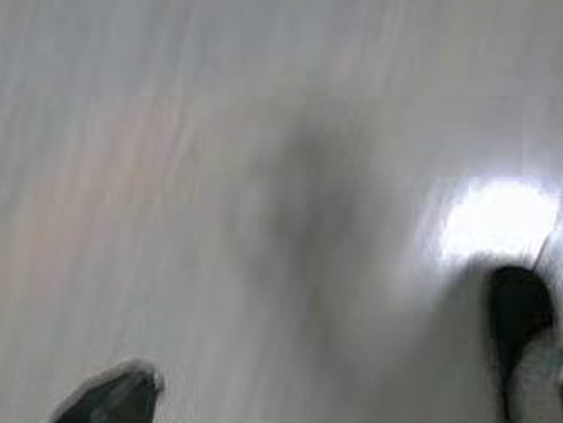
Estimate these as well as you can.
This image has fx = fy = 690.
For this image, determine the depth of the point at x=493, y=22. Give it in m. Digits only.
0.631
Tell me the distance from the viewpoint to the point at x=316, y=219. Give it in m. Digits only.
0.656
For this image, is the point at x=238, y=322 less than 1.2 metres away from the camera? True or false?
true
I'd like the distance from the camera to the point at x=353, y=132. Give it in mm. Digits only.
652
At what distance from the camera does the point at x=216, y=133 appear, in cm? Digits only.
67.5
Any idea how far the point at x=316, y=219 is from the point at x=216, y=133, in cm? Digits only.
12.7
